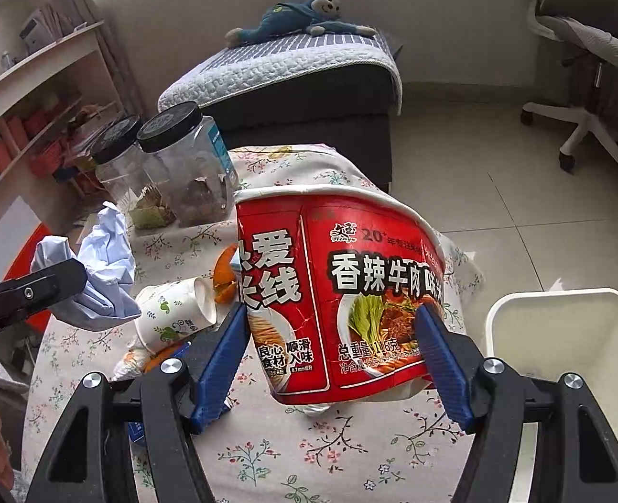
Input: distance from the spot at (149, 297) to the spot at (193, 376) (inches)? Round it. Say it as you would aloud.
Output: Ten inches.
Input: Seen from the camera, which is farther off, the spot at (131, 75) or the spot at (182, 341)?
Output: The spot at (131, 75).
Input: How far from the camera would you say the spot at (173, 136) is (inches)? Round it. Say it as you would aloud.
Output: Twelve inches.
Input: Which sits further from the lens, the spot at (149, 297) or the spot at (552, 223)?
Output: The spot at (552, 223).
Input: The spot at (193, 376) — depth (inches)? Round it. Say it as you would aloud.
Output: Three inches.
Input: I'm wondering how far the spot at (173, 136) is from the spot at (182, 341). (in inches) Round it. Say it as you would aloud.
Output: Nine inches.
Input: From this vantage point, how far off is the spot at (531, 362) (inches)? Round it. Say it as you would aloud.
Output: Ten inches.
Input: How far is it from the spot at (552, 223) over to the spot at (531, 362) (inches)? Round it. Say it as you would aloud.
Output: Twenty-two inches.
